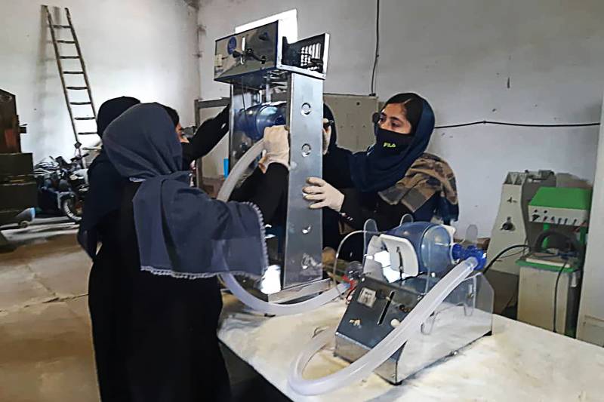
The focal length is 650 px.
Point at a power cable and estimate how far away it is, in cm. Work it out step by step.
Position in the image: (517, 124)
Endpoints: (436, 126), (599, 124)
Size in the image = sqrt((599 - 436)**2 + (126 - 124)**2) = 163 px
Real size ~ 108.1 cm
Distance from the camera = focal length * real size / size in the image = 650 * 108.1 / 163 = 431.1 cm
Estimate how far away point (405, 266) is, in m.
1.995
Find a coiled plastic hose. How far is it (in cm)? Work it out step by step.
Position in the image: (380, 348)
Endpoints: (297, 391), (476, 265)
Size in the image = sqrt((476 - 297)**2 + (391 - 265)**2) = 219 px
Real size ~ 61.0 cm
Distance from the camera = focal length * real size / size in the image = 650 * 61.0 / 219 = 181.1 cm
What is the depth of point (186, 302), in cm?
215.7
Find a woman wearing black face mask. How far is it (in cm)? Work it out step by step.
Position in the image: (392, 173)
Endpoints: (324, 241), (432, 128)
Size in the image = sqrt((432 - 324)**2 + (241 - 128)**2) = 156 px
Real size ~ 69.5 cm
Distance from the camera = focal length * real size / size in the image = 650 * 69.5 / 156 = 289.6 cm
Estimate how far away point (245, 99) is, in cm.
247.4
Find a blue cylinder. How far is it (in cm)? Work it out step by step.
Position in the image: (428, 244)
Endpoints: (403, 223), (450, 265)
Size in the image = sqrt((450 - 403)**2 + (265 - 223)**2) = 63 px
Real size ~ 19.3 cm
Distance from the camera = focal length * real size / size in the image = 650 * 19.3 / 63 = 199.1 cm
